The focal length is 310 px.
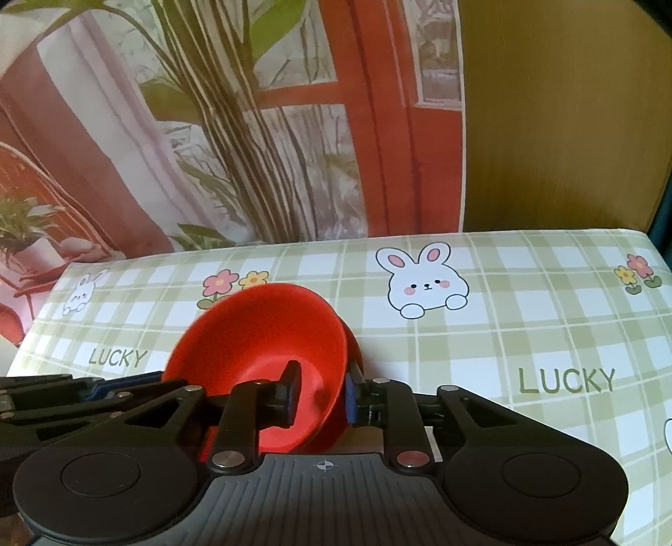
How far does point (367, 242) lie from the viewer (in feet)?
1.077

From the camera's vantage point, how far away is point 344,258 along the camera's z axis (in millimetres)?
316

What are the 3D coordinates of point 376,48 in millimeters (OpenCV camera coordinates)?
(43, -203, 200)

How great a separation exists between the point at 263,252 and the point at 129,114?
0.226 metres

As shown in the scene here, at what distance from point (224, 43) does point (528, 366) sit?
0.363 meters

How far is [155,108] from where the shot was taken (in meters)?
0.247

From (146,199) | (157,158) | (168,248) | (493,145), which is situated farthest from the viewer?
(168,248)

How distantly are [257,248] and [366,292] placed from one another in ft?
0.493

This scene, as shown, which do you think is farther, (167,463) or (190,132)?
(190,132)

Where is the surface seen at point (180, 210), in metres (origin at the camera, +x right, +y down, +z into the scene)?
(-0.188, -0.109, 0.370)

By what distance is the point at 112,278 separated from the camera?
38.7 centimetres

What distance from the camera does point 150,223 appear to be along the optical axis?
39.1cm

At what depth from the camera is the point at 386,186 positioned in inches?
12.16

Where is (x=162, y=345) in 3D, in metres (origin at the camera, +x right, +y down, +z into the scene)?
(-0.163, 0.051, 0.284)

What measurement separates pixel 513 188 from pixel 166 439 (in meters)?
0.379

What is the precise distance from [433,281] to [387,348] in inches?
3.18

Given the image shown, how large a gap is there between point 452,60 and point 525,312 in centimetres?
22.5

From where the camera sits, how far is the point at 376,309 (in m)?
0.265

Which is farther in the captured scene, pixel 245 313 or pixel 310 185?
pixel 310 185

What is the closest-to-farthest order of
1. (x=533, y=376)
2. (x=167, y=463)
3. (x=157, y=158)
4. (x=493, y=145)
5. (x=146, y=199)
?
(x=167, y=463), (x=533, y=376), (x=493, y=145), (x=157, y=158), (x=146, y=199)

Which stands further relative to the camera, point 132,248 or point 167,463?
point 132,248

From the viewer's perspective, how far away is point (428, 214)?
1.067 feet

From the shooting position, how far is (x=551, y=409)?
0.557 ft
